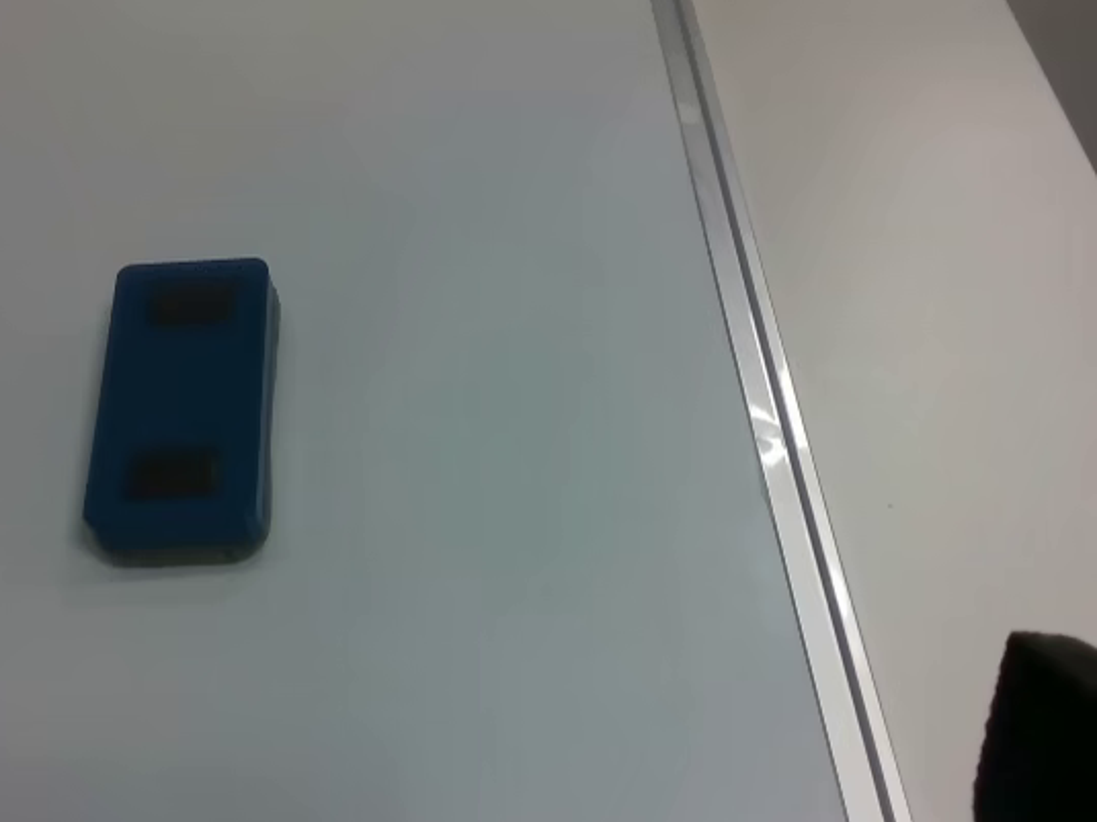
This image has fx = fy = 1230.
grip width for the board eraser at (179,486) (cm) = 6
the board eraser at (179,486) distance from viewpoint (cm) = 38
